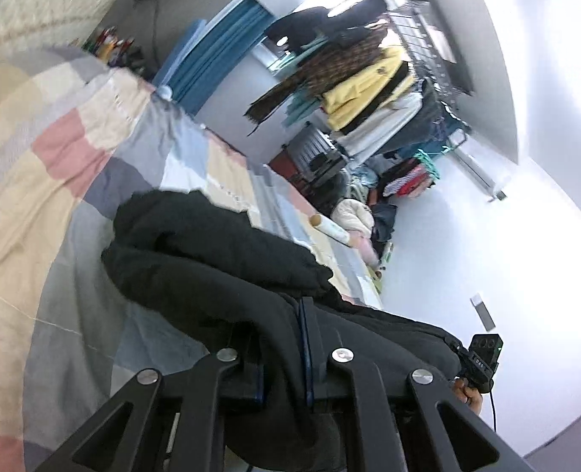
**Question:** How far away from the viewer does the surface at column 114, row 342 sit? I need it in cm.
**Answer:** 29.1cm.

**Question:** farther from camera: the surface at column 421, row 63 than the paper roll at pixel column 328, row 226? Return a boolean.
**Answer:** True

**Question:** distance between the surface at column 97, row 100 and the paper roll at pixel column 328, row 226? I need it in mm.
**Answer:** 1143mm.

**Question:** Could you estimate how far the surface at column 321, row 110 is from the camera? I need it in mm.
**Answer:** 2377mm.

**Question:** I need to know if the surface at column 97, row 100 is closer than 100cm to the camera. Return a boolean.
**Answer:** True

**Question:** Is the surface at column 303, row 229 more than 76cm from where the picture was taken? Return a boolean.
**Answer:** True

